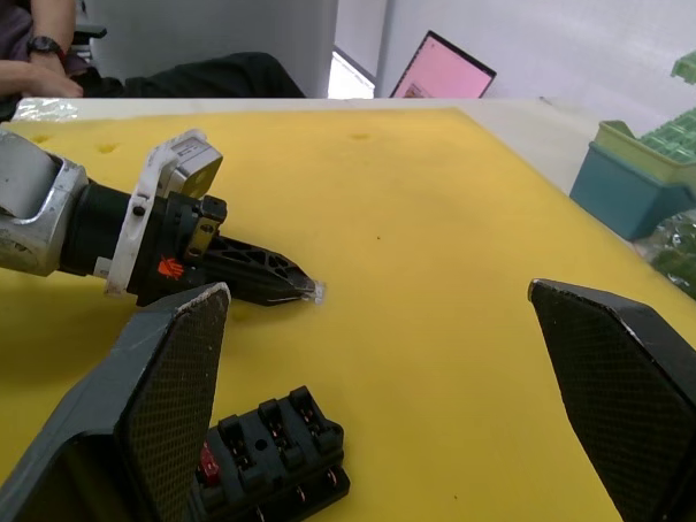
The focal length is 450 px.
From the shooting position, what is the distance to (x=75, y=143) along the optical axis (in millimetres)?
406

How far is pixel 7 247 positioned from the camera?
21.0 centimetres

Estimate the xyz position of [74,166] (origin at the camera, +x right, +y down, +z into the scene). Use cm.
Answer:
(-14.3, -5.0, 23.0)

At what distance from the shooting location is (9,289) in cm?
25.2

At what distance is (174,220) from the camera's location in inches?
9.23

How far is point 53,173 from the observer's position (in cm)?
22.5

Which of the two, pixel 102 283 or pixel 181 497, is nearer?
pixel 181 497

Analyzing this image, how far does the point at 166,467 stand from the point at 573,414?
0.244 ft

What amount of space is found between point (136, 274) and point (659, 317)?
0.225m

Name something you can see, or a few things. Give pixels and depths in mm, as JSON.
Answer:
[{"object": "red fuse", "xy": [208, 466], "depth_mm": 169}, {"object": "person", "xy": [41, 31], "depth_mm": 872}]

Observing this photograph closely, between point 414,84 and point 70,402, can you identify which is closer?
point 70,402

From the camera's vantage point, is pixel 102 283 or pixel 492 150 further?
pixel 492 150

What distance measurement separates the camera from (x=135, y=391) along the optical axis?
0.060 meters

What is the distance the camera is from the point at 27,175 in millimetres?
211

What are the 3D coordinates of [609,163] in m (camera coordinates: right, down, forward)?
(0.277, -0.103, 0.475)

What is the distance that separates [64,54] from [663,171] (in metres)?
1.045

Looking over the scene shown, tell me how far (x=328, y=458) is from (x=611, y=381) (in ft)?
0.448

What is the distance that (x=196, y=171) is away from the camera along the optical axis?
9.96 inches
